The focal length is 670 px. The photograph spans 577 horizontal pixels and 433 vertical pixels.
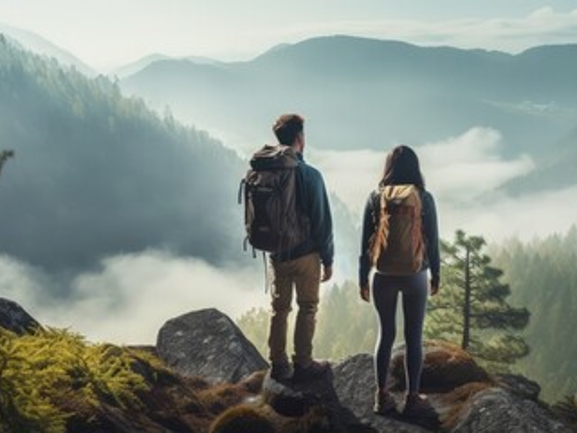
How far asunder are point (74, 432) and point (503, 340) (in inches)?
994

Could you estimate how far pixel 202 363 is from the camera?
11029 millimetres

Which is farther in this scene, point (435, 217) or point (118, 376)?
point (435, 217)

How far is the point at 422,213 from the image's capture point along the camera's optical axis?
7.64 metres

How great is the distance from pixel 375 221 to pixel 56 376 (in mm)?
3945

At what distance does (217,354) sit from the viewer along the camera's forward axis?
11.2 m

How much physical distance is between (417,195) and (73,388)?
410 centimetres

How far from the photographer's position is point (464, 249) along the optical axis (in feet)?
82.6

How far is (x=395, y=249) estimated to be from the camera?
24.4 feet

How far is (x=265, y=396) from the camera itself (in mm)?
8045

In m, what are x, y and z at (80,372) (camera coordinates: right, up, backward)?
(-1.75, -1.32, -5.81)

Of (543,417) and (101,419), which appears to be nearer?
(101,419)

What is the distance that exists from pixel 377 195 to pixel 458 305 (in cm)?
1955

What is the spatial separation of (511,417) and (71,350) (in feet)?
14.1

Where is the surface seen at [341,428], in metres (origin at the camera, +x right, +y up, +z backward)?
(0.57, -2.24, -7.07)

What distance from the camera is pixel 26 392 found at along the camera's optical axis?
4.70 m

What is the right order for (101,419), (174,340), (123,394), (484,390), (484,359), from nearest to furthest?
(101,419) < (123,394) < (484,390) < (174,340) < (484,359)

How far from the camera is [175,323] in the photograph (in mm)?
12025

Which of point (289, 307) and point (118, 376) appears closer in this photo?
point (118, 376)

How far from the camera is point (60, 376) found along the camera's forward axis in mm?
5378

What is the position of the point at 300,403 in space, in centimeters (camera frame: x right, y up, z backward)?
(14, -208, -749)

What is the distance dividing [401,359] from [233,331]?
12.2 ft

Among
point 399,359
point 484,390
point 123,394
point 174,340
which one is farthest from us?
point 174,340
